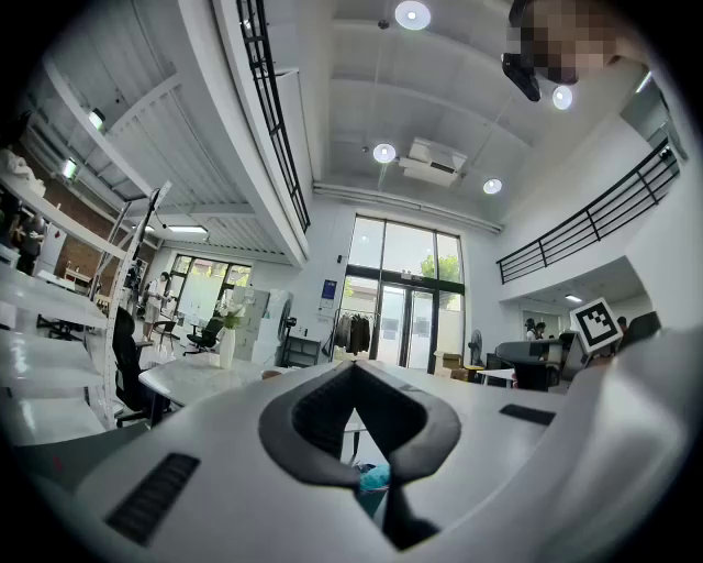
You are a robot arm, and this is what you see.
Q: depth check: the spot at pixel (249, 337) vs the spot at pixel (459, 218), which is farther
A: spot at pixel (459, 218)
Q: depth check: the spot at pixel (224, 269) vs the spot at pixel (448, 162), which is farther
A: spot at pixel (224, 269)
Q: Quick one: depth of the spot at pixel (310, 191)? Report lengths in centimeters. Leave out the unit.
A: 436
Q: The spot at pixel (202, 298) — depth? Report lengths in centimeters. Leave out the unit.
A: 385
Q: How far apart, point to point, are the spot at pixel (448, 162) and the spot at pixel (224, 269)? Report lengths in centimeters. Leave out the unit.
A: 662
